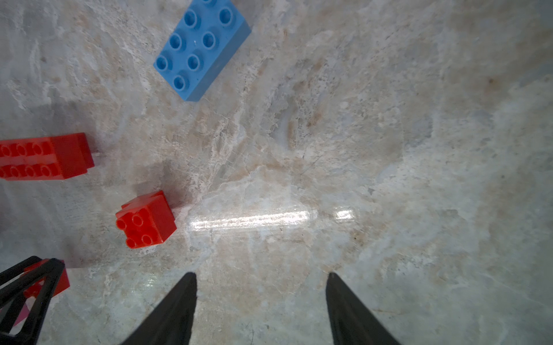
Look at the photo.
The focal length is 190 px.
TCP correction for the longer blue plastic brick @ (x=212, y=30): 1.4 inches left; 4.3 inches up
EE-frame delta to the longer red block @ (x=50, y=157): 6.6 inches left; 1.2 inches up; 3.0 inches forward
the square red lego brick @ (x=145, y=217) L/R of the jaws: left
jaw tips to the square red lego brick @ (x=145, y=217) forward along the gripper's pointing direction: 2.1 inches
remaining stroke from the fingertips to the longer blue plastic brick @ (x=212, y=30): 3.3 inches
